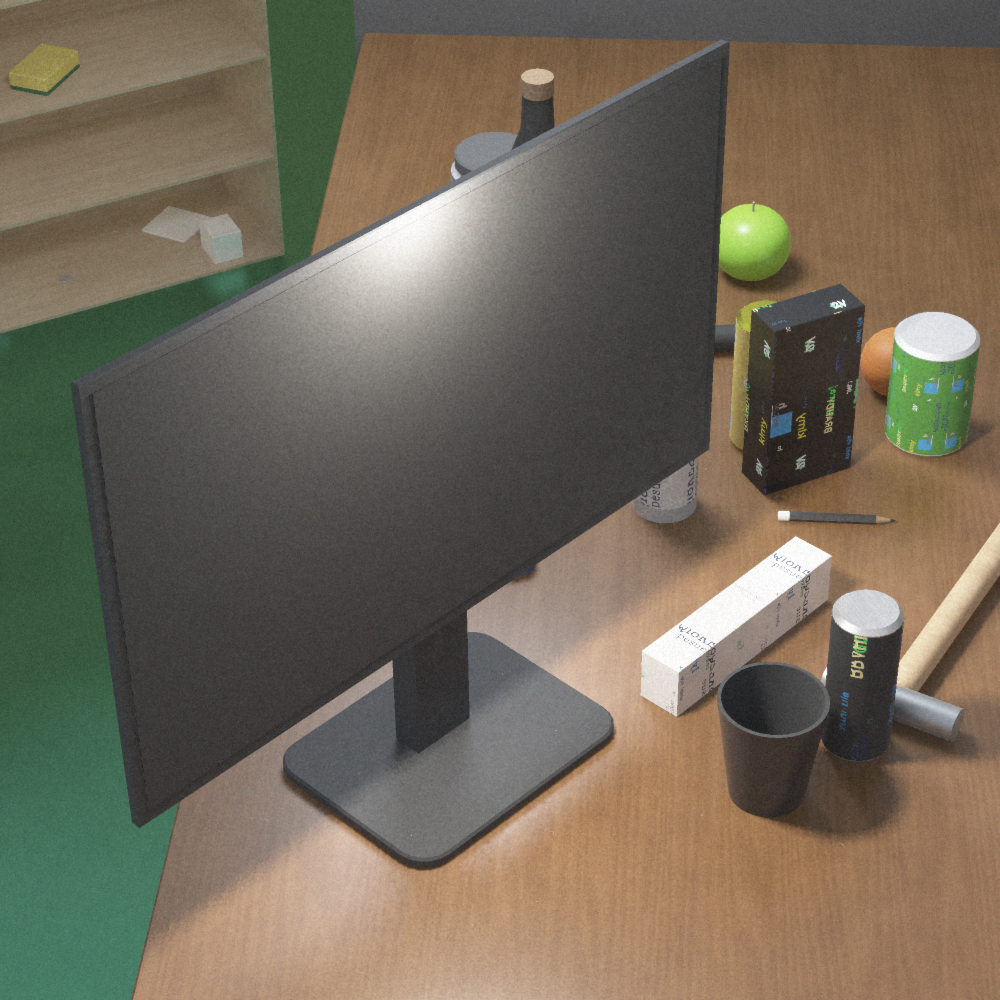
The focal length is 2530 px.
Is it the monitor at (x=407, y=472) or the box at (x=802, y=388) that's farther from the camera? Probably the box.
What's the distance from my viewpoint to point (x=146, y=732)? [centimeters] About 166 centimeters.
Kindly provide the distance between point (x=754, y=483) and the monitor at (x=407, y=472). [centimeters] 54 centimeters
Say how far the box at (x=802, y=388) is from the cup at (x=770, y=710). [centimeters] Approximately 35 centimeters.
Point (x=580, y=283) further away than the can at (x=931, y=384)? No.
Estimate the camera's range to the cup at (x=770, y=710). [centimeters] It's 190 centimeters away.
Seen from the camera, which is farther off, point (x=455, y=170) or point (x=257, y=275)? That would be point (x=257, y=275).
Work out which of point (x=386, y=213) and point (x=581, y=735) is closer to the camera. Should be point (x=581, y=735).
